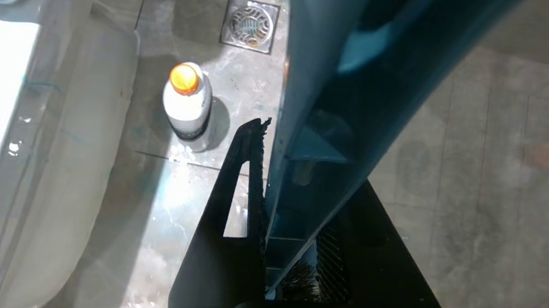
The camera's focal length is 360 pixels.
Jaw opening for the single metal floor drain seen at 249,24? The single metal floor drain seen at 249,24 measures 10 centimeters across.
depth of the single metal floor drain seen at 249,24 The photo places the single metal floor drain seen at 249,24 at a depth of 73 centimeters.
